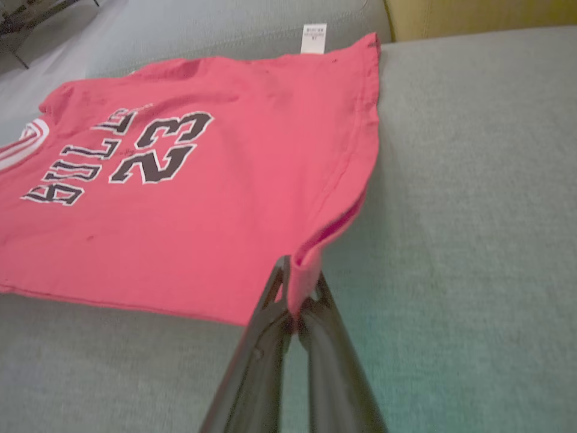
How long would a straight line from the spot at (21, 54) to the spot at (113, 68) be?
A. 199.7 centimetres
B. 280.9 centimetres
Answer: A. 199.7 centimetres
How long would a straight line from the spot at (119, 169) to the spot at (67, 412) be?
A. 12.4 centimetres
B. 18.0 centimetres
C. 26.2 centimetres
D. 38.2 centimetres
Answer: B. 18.0 centimetres
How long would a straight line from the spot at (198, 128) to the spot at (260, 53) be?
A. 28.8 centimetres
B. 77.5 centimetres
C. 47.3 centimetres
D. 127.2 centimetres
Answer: A. 28.8 centimetres
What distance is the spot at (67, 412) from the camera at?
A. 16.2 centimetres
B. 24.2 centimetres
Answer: A. 16.2 centimetres
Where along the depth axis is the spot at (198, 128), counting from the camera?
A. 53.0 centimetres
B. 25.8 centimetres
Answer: B. 25.8 centimetres
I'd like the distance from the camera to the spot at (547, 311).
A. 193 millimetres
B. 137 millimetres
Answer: B. 137 millimetres
